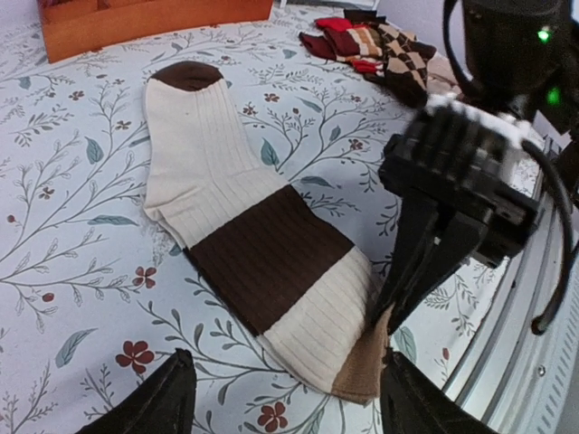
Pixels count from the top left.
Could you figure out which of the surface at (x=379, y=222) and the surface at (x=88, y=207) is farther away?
the surface at (x=379, y=222)

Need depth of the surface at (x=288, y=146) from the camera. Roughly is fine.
~0.26 m

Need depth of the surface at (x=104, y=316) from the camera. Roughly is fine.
~0.14 m

